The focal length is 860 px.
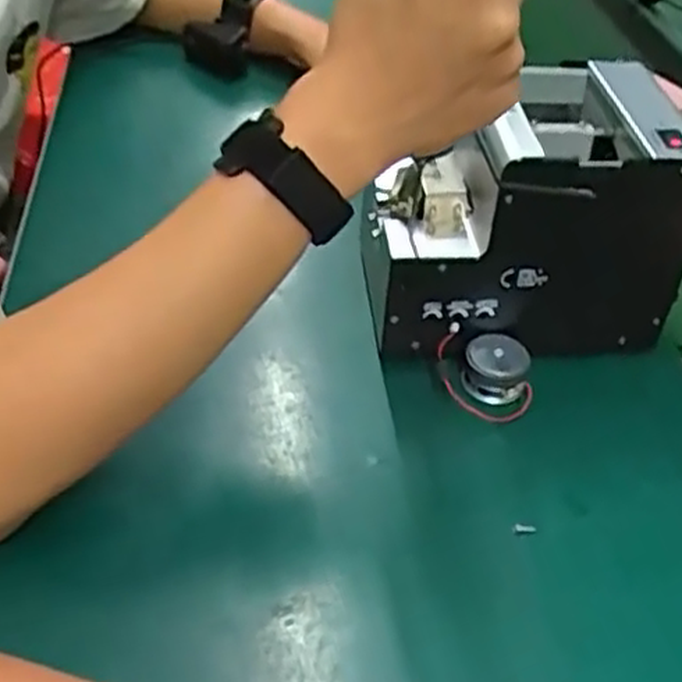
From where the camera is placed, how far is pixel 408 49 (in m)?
0.36

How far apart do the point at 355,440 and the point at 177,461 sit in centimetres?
10.0

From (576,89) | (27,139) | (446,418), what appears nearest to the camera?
(446,418)

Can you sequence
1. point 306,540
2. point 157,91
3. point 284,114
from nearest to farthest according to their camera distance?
point 284,114 → point 306,540 → point 157,91

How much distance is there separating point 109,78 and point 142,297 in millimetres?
520

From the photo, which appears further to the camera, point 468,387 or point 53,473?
point 468,387

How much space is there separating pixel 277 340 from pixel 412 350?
8.8cm

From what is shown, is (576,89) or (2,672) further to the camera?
(576,89)

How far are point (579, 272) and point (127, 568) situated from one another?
0.988 feet

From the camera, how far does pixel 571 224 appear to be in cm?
48.3

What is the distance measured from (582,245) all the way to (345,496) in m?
0.20

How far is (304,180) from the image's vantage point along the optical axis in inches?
15.19

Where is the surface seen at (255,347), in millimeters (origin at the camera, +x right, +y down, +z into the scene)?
(-49, 4, 494)

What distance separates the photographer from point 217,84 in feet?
2.76

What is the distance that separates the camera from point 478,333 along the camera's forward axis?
1.740ft

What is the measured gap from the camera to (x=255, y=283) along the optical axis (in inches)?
15.76

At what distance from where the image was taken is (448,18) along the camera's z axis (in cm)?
35.4

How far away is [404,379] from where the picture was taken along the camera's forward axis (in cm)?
52.7

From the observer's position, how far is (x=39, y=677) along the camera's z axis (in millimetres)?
319

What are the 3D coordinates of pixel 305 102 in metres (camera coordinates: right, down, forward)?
(-0.016, -0.106, 0.387)

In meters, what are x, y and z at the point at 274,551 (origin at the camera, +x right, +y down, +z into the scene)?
(-0.035, 0.111, 0.455)

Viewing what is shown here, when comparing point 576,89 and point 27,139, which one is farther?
point 27,139

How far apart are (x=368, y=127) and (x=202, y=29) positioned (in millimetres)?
479
